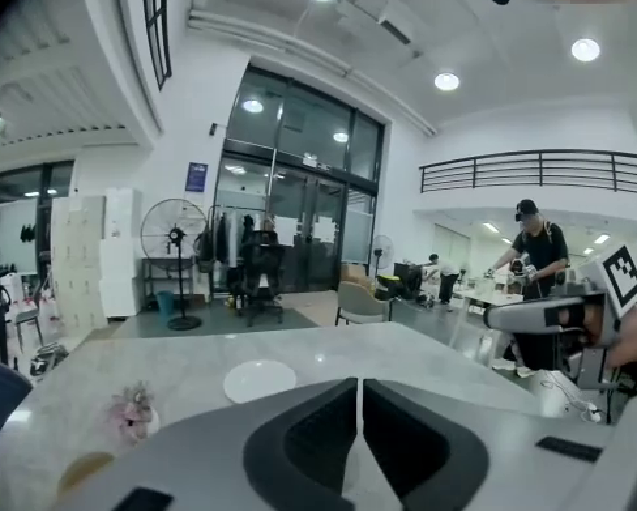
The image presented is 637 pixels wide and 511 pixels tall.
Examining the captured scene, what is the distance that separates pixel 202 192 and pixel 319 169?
7.357 feet

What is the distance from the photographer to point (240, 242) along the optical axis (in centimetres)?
321.6

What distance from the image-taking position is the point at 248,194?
11.608 feet

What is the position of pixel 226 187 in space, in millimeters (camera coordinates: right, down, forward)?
(-1612, -1189, 3367)

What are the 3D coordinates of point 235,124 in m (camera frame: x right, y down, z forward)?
(-1.557, -2.360, 3.287)

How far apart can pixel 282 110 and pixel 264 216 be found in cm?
226.0

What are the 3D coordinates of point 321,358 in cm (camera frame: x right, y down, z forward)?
(0.1, 27.9, 49.2)

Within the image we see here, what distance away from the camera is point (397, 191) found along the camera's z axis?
15.339 feet

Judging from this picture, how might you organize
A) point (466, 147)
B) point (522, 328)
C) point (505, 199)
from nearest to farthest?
point (522, 328)
point (505, 199)
point (466, 147)

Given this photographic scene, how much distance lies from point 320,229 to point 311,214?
0.356 metres

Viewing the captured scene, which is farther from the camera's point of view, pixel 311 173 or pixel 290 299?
pixel 311 173

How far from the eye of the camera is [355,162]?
451.3 centimetres

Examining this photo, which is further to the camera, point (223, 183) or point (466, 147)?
point (466, 147)

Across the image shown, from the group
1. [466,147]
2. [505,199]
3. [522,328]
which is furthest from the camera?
[466,147]

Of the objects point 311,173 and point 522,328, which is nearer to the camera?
point 522,328

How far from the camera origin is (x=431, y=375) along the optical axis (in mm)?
394

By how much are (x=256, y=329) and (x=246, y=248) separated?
0.942m

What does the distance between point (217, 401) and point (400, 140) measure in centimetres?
584.8

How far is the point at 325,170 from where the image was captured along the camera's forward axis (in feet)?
13.523

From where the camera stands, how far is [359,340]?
603mm

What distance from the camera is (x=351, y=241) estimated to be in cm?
459.7

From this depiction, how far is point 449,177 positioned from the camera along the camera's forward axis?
4.253 m

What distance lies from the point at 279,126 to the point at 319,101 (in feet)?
3.857
